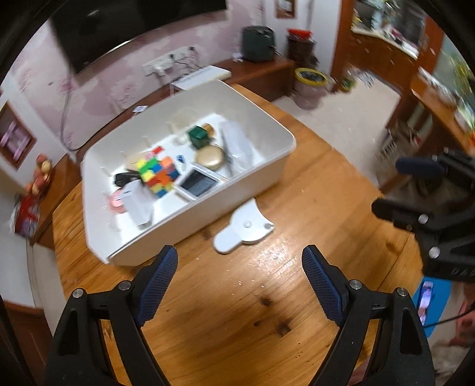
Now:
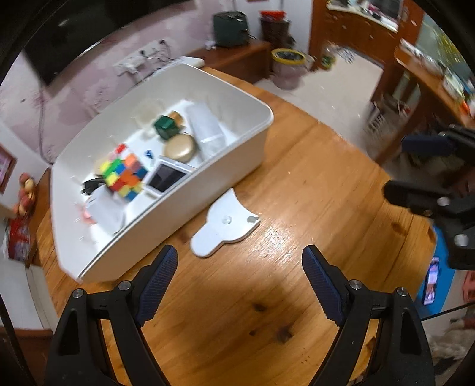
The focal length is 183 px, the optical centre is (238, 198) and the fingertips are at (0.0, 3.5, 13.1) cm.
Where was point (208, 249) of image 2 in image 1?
[228, 247]
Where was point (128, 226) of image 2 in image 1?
[164, 220]
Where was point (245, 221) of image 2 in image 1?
[262, 227]
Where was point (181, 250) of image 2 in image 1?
[203, 246]
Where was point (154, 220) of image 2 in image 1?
[186, 218]
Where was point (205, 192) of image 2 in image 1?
[231, 199]
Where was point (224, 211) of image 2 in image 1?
[246, 217]
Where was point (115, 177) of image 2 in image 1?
[151, 175]
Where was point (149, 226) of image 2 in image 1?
[183, 221]
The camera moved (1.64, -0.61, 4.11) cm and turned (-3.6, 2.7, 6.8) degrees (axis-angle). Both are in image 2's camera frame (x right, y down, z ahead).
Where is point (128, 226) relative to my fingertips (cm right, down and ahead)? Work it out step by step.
In image 1: (164, 220)
Lens distortion: too large to triangulate
Depth ~ 14.2 cm
Right of the camera ~ -9.8 cm
Down from the camera ~ 2.5 cm
From the fingertips = (right, down, depth) - fingertips = (-9.8, 2.5, 14.2) - (0.0, 3.5, 13.1) = (-9.8, -1.0, 1.1) cm
Between the fingers? no
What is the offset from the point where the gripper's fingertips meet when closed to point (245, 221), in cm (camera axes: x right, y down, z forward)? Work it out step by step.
In image 1: (262, 227)
Lens distortion: small
Corrected for the turn = (262, 227) rotated by (3.6, -2.7, -6.8) degrees = (256, 213)
Disparity in x = 256 - 245 = 11 px
Pixels from centre = 256 - 238 = 18 px
Depth = (focal length * move right - pixels from centre * move ahead) / disparity = (183 * 1.64 - 18 * 4.11) / 11 = (300.12 - 73.98) / 11 = 226.14 / 11 = 20.6 cm
Right of the camera = (x - centre x) * depth / focal length = (245 - 238) * 20.6 / 183 = 0.8 cm
Down from the camera = (y - centre y) * depth / focal length = (221 - 198) * 20.6 / 183 = 2.6 cm
From the fingertips = (right, down, depth) - fingertips = (0.8, 2.6, 20.6) - (0.0, 3.5, 13.1) = (0.8, -0.9, 7.5) cm
Between the fingers? no
